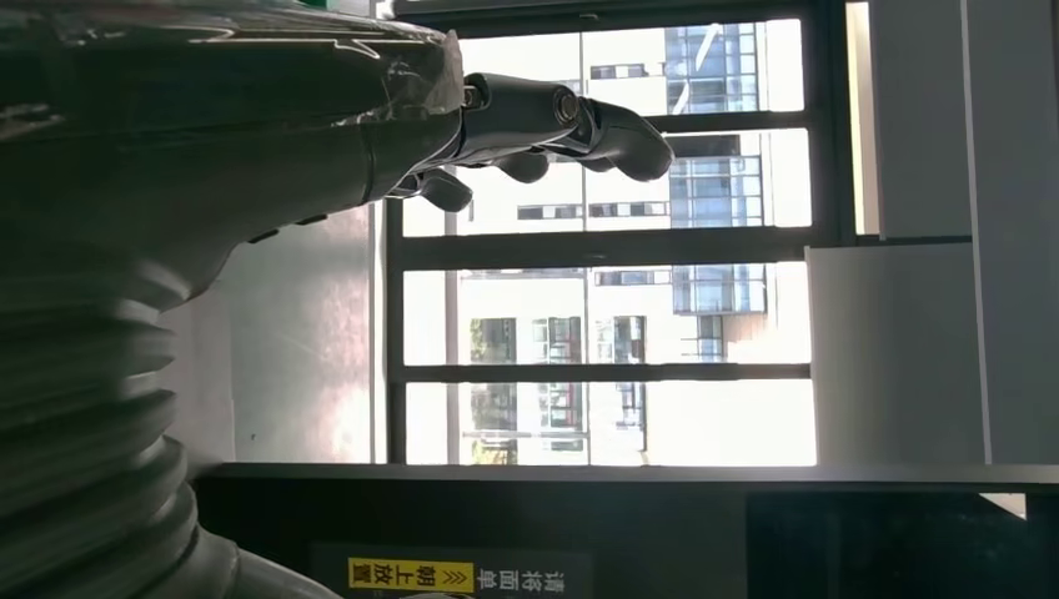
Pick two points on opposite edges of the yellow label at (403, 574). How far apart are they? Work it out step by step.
Real size ~ 8.6 cm
Endpoints: (348, 572), (474, 578)
Size in pixels = sqrt((474 - 348)**2 + (578 - 572)**2) = 126 px
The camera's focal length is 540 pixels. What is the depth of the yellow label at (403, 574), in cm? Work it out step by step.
Depth = focal length * real size / size in pixels = 540 * 8.6 / 126 = 36.9 cm
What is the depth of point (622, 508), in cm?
34.7
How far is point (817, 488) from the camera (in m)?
0.33
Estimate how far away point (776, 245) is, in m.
1.82
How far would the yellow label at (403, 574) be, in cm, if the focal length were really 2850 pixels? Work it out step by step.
Depth = focal length * real size / size in pixels = 2850 * 8.6 / 126 = 194.5 cm
